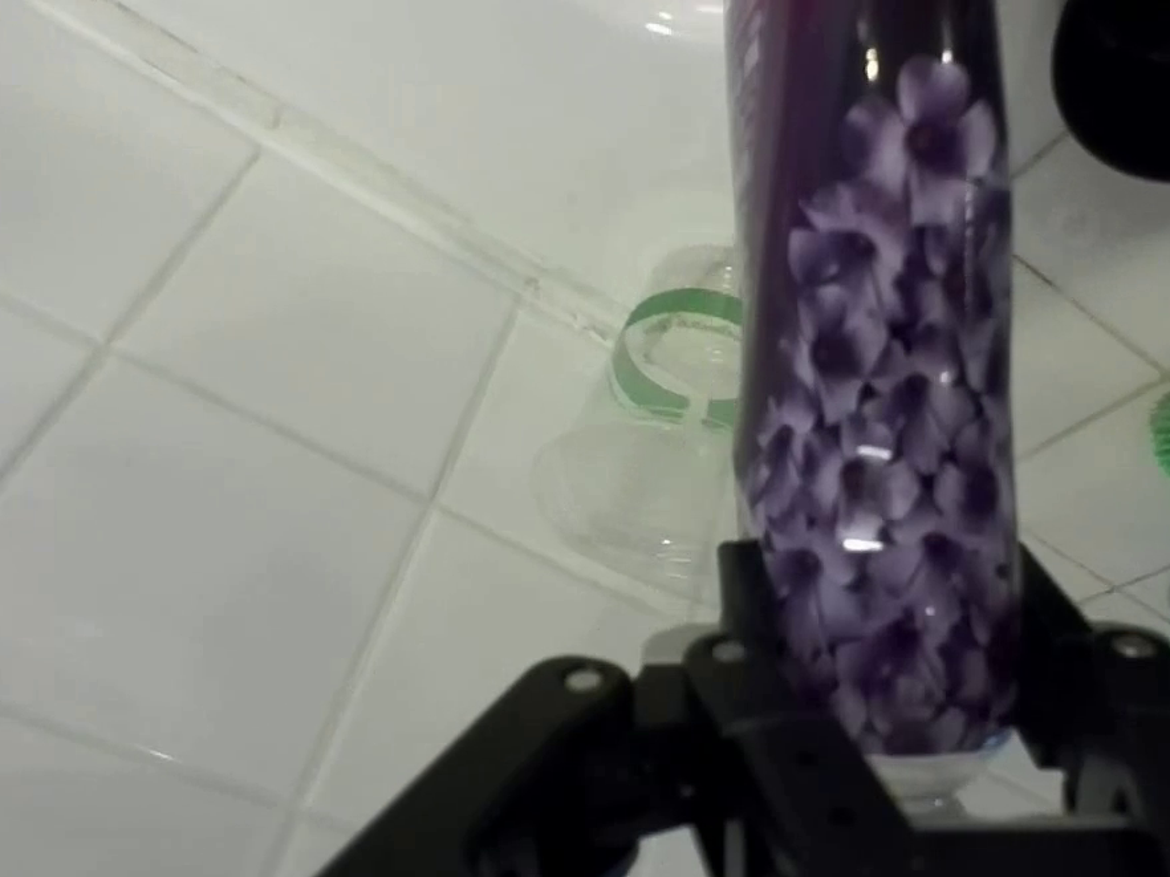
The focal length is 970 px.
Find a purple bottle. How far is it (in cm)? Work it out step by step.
Location: (870, 157)
Edge pixels: (742, 379), (1006, 374)
Size in pixels = √((1006 - 742)² + (379 - 374)²) = 264 px
Real size ≈ 3.8 cm
Distance = focal length × real size / size in pixels = 970 × 3.8 / 264 = 14.0 cm
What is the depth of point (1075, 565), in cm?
48.2
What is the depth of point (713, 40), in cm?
30.3
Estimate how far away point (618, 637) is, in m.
0.360
